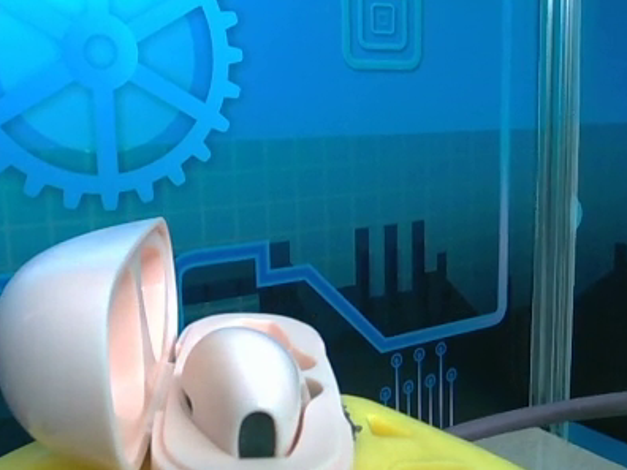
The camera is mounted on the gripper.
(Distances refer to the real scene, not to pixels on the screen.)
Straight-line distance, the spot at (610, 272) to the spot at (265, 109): 509 mm.
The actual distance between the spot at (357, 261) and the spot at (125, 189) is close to 289 mm.
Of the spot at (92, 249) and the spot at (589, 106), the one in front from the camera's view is the spot at (92, 249).
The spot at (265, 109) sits 642 mm from the camera.
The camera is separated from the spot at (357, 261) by 732 mm.
